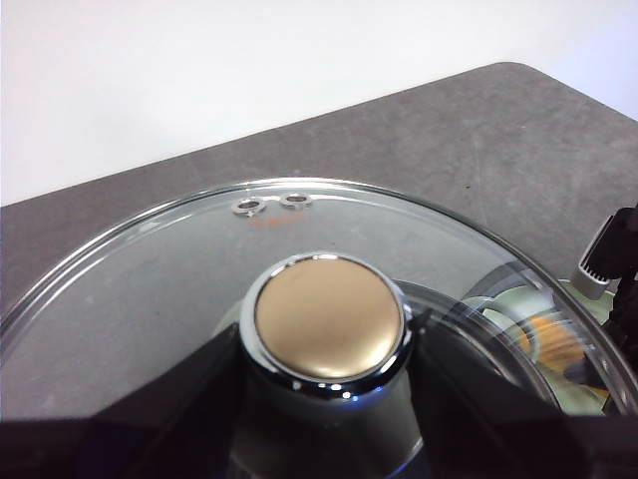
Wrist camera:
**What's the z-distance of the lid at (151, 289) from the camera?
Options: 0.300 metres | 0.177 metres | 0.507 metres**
0.177 metres

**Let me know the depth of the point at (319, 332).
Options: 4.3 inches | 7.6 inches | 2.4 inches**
4.3 inches

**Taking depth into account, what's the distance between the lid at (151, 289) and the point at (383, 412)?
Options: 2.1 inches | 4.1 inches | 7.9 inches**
4.1 inches

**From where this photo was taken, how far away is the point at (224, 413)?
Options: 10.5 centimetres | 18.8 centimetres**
10.5 centimetres

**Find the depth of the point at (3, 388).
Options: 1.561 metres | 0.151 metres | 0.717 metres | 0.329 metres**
0.151 metres

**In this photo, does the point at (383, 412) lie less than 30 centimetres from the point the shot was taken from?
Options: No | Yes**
Yes

